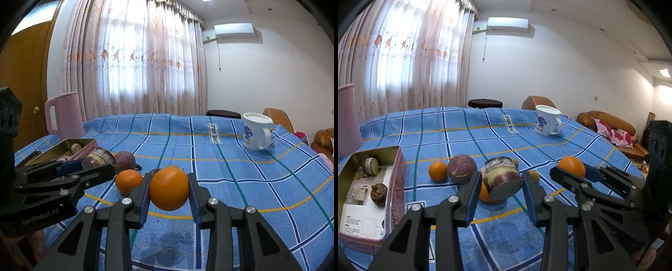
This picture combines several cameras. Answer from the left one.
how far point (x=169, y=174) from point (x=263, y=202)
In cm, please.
17.2 cm.
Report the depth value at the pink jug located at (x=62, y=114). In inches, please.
16.0 in.
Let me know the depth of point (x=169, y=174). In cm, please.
10.0 cm.
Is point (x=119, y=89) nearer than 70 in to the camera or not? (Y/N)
Y.
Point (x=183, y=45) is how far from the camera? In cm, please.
164.7 cm.
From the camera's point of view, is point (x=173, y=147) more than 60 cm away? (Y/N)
N.
